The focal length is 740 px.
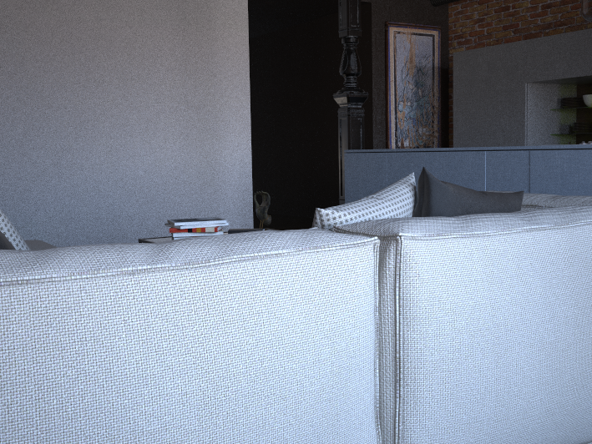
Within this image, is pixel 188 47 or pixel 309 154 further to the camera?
pixel 309 154

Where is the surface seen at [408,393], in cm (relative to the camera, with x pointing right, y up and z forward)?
(26, -39, 170)

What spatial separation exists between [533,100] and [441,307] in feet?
18.4

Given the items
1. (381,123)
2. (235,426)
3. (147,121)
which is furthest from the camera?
(381,123)

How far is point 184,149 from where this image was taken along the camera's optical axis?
6.93 metres

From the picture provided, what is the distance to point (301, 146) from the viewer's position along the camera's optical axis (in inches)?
368

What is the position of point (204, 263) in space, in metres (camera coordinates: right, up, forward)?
(-0.18, -0.08, 1.43)

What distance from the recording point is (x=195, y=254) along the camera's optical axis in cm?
145

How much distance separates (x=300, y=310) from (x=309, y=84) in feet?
25.6

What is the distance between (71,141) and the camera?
6374 mm

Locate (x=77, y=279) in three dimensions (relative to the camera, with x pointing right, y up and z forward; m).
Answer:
(-0.38, -0.10, 1.30)

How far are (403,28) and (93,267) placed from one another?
731cm

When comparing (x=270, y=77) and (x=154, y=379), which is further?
(x=270, y=77)

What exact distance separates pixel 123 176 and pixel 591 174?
427 centimetres

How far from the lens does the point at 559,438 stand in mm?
1961

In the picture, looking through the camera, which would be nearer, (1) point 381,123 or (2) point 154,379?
(2) point 154,379

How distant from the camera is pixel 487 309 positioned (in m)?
1.77

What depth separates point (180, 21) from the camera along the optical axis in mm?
6820

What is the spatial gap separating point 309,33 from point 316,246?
307 inches

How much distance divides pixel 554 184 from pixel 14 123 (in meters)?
4.39

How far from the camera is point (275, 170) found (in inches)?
390

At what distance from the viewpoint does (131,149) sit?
666 centimetres

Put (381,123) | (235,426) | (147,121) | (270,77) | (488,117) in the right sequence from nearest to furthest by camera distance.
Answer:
1. (235,426)
2. (147,121)
3. (488,117)
4. (381,123)
5. (270,77)
